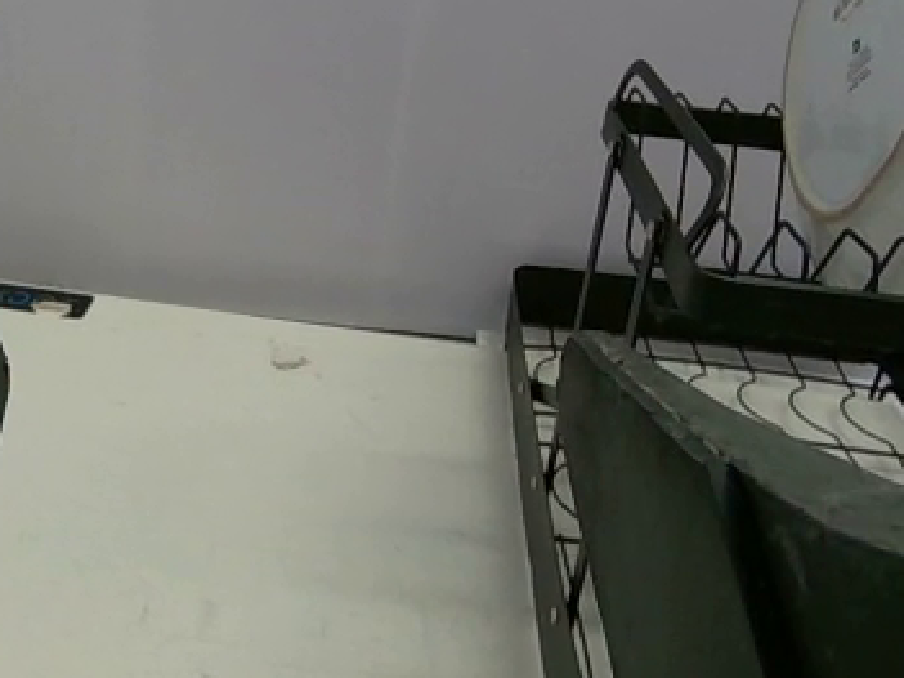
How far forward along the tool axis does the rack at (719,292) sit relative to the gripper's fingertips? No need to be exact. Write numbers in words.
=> eleven centimetres
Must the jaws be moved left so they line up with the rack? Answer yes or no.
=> no
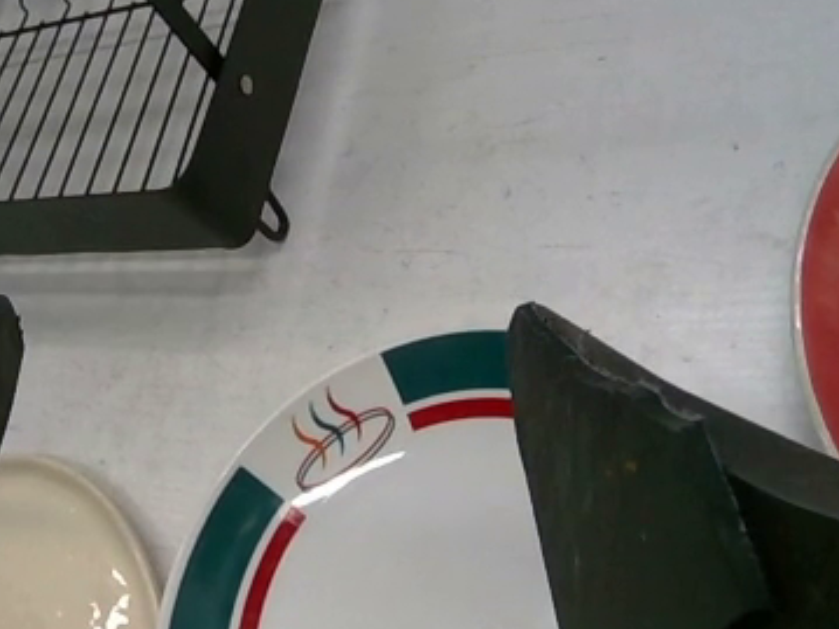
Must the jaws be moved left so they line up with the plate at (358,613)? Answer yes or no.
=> no
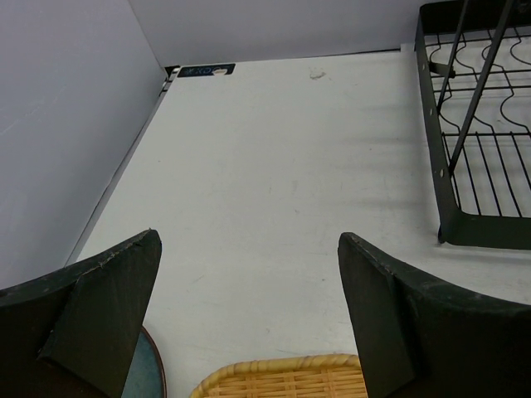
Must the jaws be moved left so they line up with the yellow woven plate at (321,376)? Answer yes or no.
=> no
